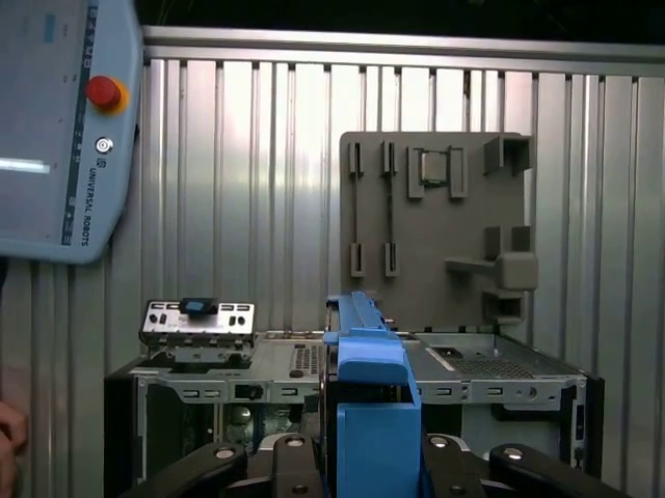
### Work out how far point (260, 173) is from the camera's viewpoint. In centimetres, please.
45.7

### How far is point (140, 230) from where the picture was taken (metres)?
0.453

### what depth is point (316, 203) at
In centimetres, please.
46.1

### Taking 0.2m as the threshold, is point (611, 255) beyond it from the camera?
Yes.

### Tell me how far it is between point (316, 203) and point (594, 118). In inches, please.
13.3

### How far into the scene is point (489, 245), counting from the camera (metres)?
0.446

